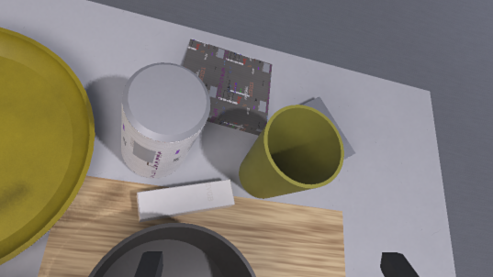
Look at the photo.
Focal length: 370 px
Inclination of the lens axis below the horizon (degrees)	63
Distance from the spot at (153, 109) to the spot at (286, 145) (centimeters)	16.3
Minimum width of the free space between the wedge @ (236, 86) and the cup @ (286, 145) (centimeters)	1.8
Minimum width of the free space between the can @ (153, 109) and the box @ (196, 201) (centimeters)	1.4
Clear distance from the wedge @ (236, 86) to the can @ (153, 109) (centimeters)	1.3
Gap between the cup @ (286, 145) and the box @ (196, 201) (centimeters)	1.4
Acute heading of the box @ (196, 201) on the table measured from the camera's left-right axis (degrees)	12
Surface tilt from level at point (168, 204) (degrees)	0
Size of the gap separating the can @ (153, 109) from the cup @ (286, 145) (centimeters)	4.9
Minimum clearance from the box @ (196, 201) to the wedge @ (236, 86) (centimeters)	6.4
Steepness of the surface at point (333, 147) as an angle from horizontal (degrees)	84
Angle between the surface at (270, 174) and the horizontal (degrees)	84
